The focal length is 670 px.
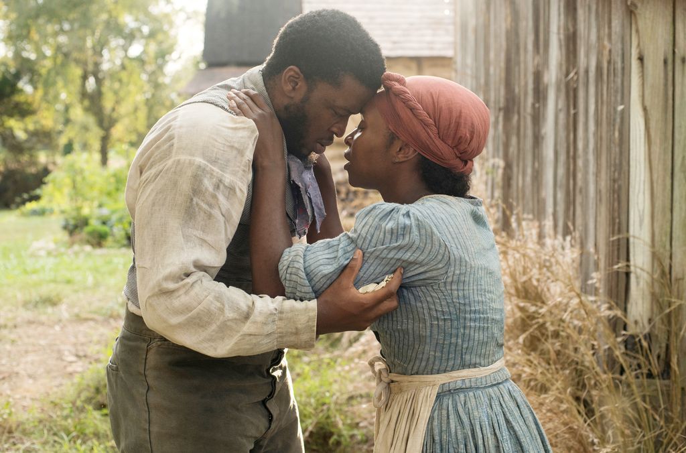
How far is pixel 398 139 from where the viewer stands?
6.86ft

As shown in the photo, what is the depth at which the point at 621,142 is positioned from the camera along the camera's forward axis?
3.56 meters

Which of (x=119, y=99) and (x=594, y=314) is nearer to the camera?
(x=594, y=314)

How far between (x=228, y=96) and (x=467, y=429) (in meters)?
1.19

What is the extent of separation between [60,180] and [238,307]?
45.4 feet

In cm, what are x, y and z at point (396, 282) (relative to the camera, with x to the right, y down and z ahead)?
(15, 15, 182)

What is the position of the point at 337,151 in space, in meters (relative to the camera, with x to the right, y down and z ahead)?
(-0.08, -1.12, 9.93)

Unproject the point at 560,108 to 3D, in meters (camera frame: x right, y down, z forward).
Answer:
(1.45, -0.79, 4.44)

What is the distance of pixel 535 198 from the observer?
504 centimetres

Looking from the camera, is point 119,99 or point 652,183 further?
point 119,99

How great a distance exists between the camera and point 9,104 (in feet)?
79.9

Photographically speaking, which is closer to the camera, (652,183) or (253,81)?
(253,81)

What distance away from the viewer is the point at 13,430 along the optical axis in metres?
4.29

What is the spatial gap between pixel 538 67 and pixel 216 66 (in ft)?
29.9

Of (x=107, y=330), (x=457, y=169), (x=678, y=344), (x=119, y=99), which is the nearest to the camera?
(x=457, y=169)

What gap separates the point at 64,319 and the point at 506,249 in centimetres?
499

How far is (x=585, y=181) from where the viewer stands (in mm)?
4047

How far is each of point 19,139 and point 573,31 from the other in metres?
24.6

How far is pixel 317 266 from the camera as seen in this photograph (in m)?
1.83

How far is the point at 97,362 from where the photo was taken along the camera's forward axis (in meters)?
5.72

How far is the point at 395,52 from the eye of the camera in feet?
33.2

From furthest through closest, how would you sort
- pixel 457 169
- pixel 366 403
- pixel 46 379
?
pixel 46 379 → pixel 366 403 → pixel 457 169

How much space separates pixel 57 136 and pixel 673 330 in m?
27.2
